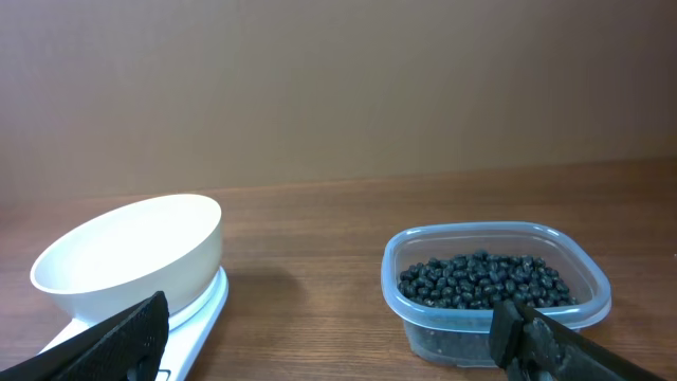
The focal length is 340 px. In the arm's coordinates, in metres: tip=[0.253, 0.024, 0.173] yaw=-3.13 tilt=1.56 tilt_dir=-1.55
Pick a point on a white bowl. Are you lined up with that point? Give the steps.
White bowl: at (144, 250)
Going straight down, the gripper lands: below the image
Gap right in the image ≈ -0.244 m
Gap up in the image ≈ 0.256 m
Image right, in the arm's axes = (cos(yaw), sin(yaw)) = (cos(-3.13), sin(-3.13)) = (-1.000, -0.012)
Image up, in the arm's axes = (-sin(yaw), cos(yaw)) = (0.012, -1.000)
Move = gap right · image right + gap up · image up = -0.244 · (-1.000, -0.012) + 0.256 · (0.012, -1.000) = (0.247, -0.253) m
Target = tip + move = (0.253, 0.024) + (0.247, -0.253) = (0.500, -0.229) m
Length of the move = √(0.247² + (-0.253)²) = 0.354 m
Lined up (within 0.02 m)? 0.354 ≥ 0.02, so no
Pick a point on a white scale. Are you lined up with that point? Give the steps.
White scale: at (191, 321)
Going straight down, the gripper lands: below the image
Gap right in the image ≈ -0.159 m
Gap up in the image ≈ 0.168 m
Image right, in the arm's axes = (cos(yaw), sin(yaw)) = (cos(-3.13), sin(-3.13)) = (-1.000, -0.012)
Image up, in the arm's axes = (-sin(yaw), cos(yaw)) = (0.012, -1.000)
Move = gap right · image right + gap up · image up = -0.159 · (-1.000, -0.012) + 0.168 · (0.012, -1.000) = (0.161, -0.166) m
Target = tip + move = (0.253, 0.024) + (0.161, -0.166) = (0.414, -0.142) m
Length of the move = √(0.161² + (-0.166)²) = 0.231 m
Lined up (within 0.02 m)? 0.231 ≥ 0.02, so no
